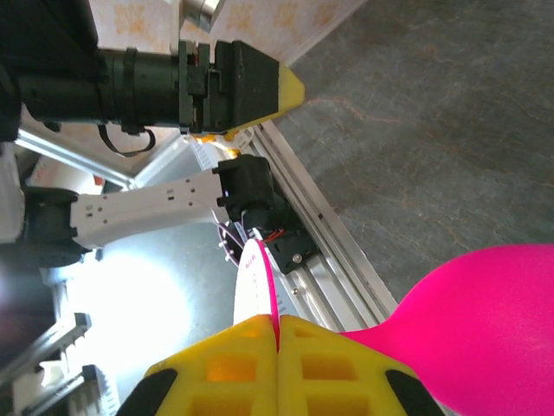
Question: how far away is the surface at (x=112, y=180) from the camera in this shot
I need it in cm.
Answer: 74.0 cm

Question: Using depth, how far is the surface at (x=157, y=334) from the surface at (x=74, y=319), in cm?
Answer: 20.2 cm

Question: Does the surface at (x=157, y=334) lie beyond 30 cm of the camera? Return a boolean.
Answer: true

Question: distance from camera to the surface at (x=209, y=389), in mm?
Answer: 58 mm

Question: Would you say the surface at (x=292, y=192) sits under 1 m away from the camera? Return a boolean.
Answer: true

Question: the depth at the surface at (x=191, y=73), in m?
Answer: 0.235 m

